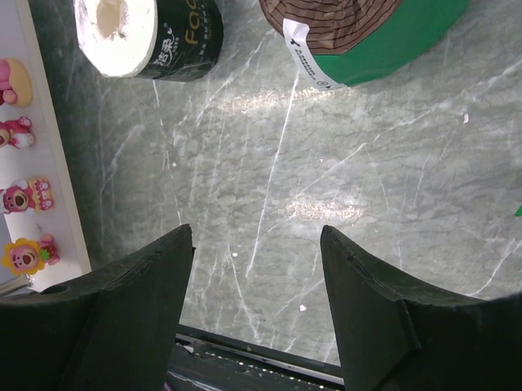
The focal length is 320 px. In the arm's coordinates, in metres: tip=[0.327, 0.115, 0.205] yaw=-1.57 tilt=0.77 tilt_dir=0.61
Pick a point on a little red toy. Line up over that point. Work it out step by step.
Little red toy: pixel (15, 132)
Spot straight below the gripper: (359, 167)
Offset right in the picture ~ -0.439 m
Offset up in the picture ~ 0.025 m
Picture right, in the arm's axes = (cos(yaw), sin(yaw)) = (cos(-1.57), sin(-1.57)) = (0.001, -1.000)
Picture up, in the arm's axes = (-sin(yaw), cos(yaw)) = (1.000, 0.001)
Move = offset right * picture right + offset up * picture up = -0.439 * (0.001, -1.000) + 0.025 * (1.000, 0.001) = (0.025, 0.439) m
Target = tip + move = (0.327, 0.115) + (0.025, 0.439) = (0.352, 0.554) m
Distance to move = sqrt(0.025**2 + 0.439**2) = 0.440 m
Already lined up (within 0.02 m)? 0.440 >= 0.02, so no
